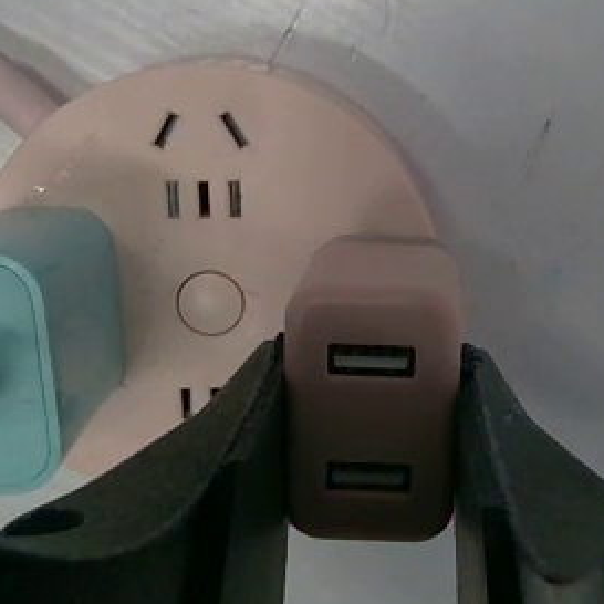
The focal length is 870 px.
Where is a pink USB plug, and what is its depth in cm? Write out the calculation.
Location: (372, 344)
Edge pixels: (288, 388), (456, 388)
Span in the image = 456 - 288 = 168 px
Actual span: about 2.4 cm
Distance from the camera = focal length * actual span / span in the image = 870 * 2.4 / 168 = 12.4 cm
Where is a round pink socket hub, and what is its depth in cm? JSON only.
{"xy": [222, 169], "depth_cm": 17.8}
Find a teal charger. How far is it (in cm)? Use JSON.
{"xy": [18, 290], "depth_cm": 13.9}
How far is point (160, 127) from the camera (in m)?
0.175
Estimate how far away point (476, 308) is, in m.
0.218
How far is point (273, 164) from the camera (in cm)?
17.9
